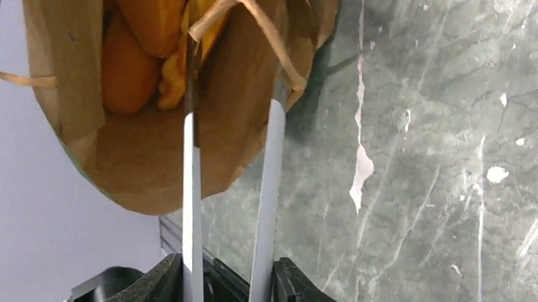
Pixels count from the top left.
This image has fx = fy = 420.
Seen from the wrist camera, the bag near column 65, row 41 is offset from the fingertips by 10.4 centimetres left.
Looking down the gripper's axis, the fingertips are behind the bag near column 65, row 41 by 15.6 centimetres.
